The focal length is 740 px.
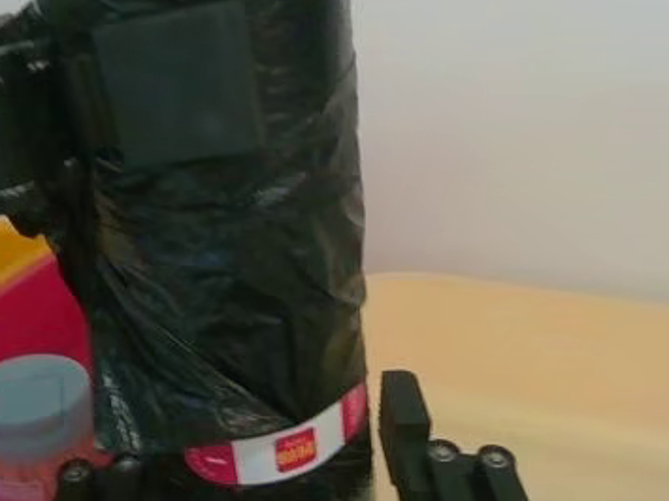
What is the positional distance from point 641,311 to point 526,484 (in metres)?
0.112

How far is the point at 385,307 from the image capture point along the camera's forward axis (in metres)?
0.430

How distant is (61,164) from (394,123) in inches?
14.52

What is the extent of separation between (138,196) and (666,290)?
422 mm

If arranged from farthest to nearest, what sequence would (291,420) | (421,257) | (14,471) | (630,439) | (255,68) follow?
(421,257) > (630,439) > (14,471) > (291,420) > (255,68)

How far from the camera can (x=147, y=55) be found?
0.100 meters

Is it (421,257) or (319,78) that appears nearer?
(319,78)

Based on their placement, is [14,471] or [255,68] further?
[14,471]

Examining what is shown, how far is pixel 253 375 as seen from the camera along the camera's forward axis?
117 mm

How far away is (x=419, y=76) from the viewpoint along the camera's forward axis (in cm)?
44.9

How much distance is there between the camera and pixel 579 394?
0.422 metres

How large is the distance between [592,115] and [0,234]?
37.4 centimetres

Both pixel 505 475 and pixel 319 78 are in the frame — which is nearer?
pixel 319 78

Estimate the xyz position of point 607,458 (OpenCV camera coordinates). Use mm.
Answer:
(141, 108, 405)

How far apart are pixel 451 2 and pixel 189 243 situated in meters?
0.362

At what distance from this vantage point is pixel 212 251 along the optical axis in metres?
0.107

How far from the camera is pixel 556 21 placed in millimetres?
420

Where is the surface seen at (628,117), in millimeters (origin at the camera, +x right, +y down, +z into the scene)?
(162, -74, 430)

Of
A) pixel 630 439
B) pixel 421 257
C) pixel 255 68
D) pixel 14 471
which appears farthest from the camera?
pixel 421 257

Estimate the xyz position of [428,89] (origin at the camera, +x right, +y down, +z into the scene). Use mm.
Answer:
(55, -97, 451)

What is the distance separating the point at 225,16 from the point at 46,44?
0.089ft

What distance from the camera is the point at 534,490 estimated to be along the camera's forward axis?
0.381 metres

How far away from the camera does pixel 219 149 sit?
9.7 cm
